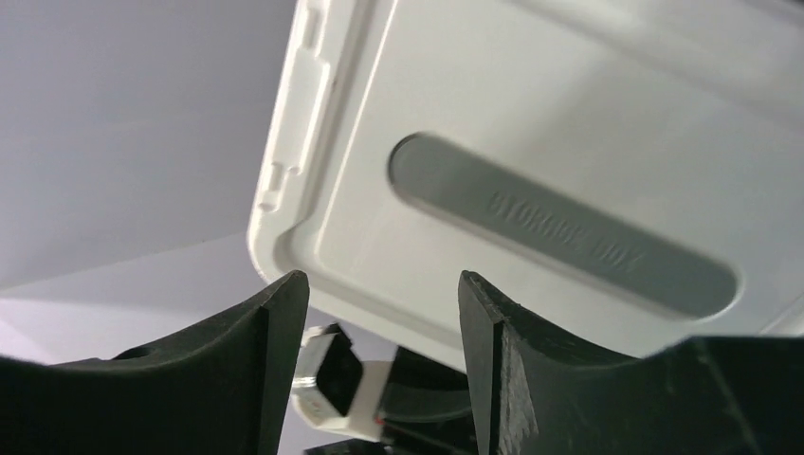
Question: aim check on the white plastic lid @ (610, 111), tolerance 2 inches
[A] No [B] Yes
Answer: [A]

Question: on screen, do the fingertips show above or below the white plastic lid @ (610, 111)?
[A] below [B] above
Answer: [A]

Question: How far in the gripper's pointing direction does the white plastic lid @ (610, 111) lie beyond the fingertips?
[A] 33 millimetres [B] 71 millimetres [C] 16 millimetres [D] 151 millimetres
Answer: [B]

